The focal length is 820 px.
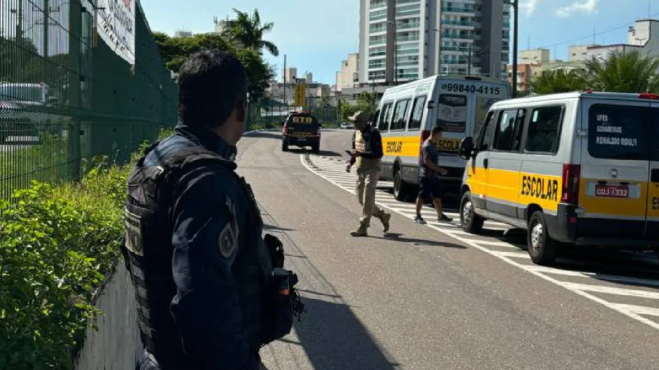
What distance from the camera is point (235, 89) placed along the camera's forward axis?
259 cm

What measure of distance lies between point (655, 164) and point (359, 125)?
449cm

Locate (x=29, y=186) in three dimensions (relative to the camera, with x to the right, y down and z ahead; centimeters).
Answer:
(-208, 1, 569)

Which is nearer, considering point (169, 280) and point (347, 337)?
point (169, 280)

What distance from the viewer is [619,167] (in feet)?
32.5

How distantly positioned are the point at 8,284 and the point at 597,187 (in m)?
8.45

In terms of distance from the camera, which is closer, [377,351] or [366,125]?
[377,351]

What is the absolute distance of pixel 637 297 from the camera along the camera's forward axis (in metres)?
8.96

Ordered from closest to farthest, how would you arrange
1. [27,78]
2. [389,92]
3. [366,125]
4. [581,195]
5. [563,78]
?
[27,78] → [581,195] → [366,125] → [389,92] → [563,78]

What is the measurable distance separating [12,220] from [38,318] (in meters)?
0.93

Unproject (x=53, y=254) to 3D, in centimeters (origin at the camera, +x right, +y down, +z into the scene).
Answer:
(-110, 28, 326)

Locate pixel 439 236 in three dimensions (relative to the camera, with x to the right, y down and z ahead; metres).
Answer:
(1.77, 0.83, 13.21)

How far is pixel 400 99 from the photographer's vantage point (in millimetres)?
20173

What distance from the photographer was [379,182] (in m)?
26.2

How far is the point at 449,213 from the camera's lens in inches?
668

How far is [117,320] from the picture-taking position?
4316 mm

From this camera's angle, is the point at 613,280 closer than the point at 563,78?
Yes

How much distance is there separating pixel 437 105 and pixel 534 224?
693cm

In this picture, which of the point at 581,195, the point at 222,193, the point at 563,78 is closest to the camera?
the point at 222,193

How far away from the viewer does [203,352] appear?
226cm

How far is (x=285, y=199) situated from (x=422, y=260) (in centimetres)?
816

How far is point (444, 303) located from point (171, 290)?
19.8 ft

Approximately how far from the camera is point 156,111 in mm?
19510
